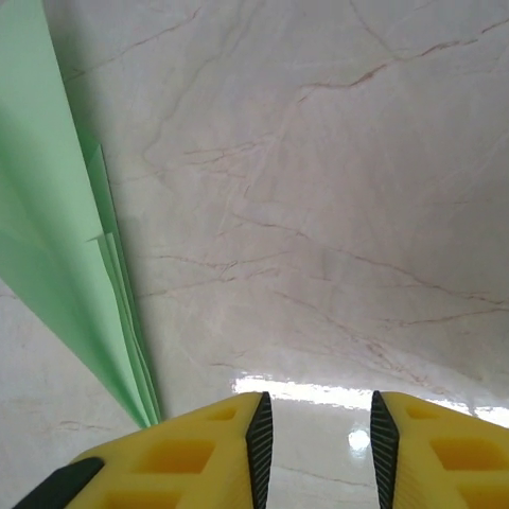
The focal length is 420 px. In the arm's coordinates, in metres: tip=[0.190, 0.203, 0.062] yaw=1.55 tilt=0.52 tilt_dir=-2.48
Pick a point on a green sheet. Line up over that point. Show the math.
Green sheet: pixel (49, 230)
Spot straight below the gripper: (374, 347)
Offset right in the image ≈ -0.148 m
Offset up in the image ≈ 0.043 m
Image right, in the arm's axes = (cos(yaw), sin(yaw)) = (cos(1.55), sin(1.55)) = (0.021, 1.000)
Image up, in the arm's axes = (-sin(yaw), cos(yaw)) = (-1.000, 0.021)
Move = offset right × image right + offset up × image up = -0.148 × (0.021, 1.000) + 0.043 × (-1.000, 0.021) = (-0.046, -0.147) m
Target = tip + move = (0.190, 0.203) + (-0.046, -0.147) = (0.144, 0.056) m
Length of the move = √((-0.046)² + (-0.147)²) = 0.154 m
Already lined up (within 0.02 m)? 0.154 ≥ 0.02, so no
